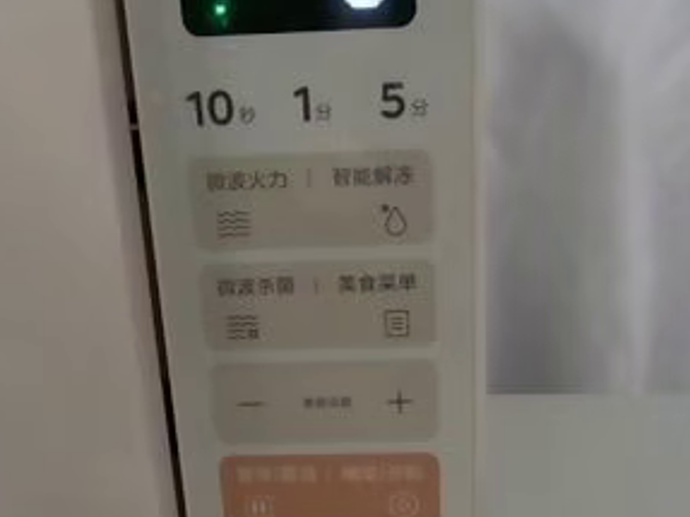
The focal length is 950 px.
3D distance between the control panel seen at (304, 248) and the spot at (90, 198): 5.4 centimetres
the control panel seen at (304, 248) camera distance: 23.3 centimetres
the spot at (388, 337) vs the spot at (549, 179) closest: The spot at (388, 337)
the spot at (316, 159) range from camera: 22.7 centimetres
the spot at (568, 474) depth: 42.7 centimetres
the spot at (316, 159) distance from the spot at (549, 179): 37.6 centimetres
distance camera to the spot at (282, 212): 23.1 centimetres
